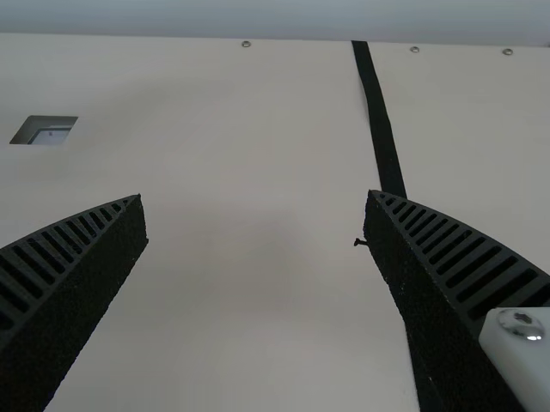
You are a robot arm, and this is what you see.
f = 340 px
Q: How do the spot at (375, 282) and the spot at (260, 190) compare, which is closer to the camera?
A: the spot at (375, 282)
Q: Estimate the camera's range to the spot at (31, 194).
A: 340 millimetres
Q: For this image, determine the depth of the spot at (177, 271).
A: 290 millimetres
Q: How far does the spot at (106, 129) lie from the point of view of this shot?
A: 400 millimetres
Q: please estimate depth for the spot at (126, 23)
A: 562 millimetres
